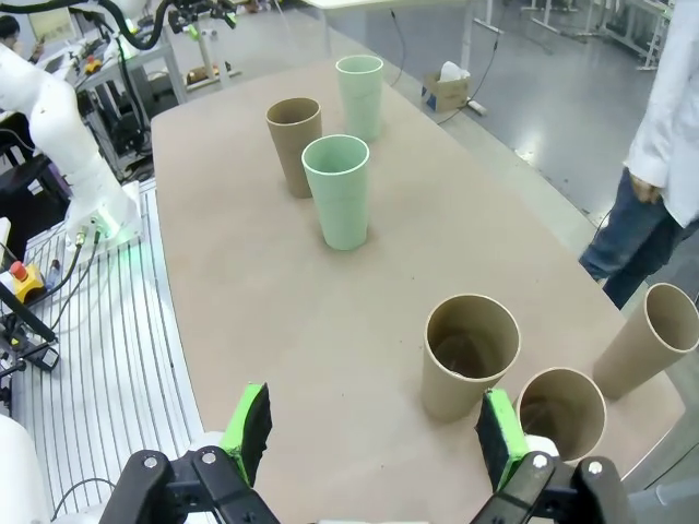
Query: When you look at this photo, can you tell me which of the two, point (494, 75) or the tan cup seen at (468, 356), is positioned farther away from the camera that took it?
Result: Point (494, 75).
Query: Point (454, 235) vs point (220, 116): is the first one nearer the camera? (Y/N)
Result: Y.
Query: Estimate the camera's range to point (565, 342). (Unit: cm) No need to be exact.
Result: Around 48 centimetres.
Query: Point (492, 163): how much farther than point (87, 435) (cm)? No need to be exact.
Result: Around 152 centimetres.
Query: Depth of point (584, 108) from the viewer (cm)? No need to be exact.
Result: Around 248 centimetres.
